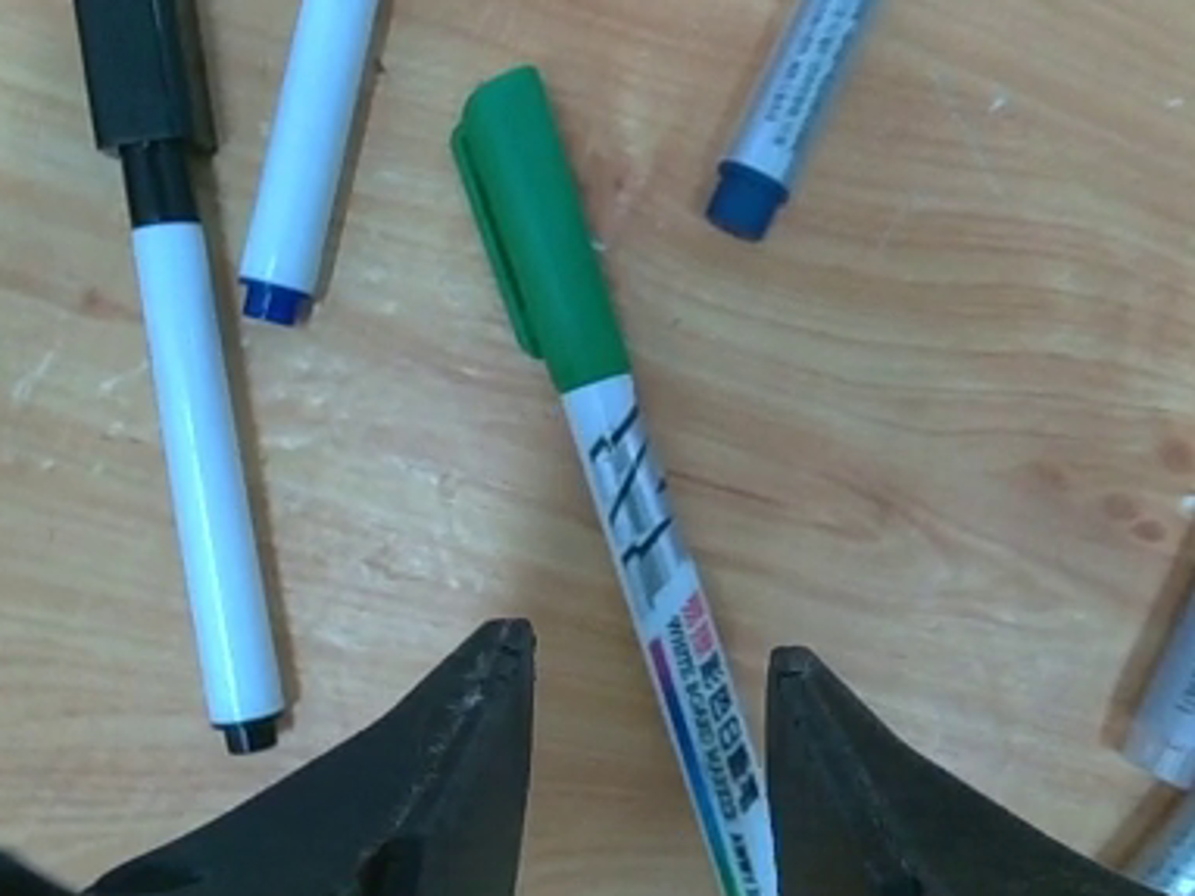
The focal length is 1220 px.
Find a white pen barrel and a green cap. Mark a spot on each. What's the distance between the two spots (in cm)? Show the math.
White pen barrel: at (185, 341), depth ≈ 16.0 cm
Green cap: at (519, 179), depth ≈ 15.9 cm
Offset across the image ≈ 4.9 cm
Depth offset = 16.0 - 15.9 = 0.1 cm
Straight-line distance = sqrt(offset across the image^2 + depth offset^2) = sqrt(4.9^2 + 0.1^2) = 4.9 cm
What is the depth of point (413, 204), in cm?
16.9
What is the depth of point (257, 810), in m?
0.091
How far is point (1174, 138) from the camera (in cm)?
17.2
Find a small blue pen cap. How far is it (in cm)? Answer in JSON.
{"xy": [747, 195], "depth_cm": 16.2}
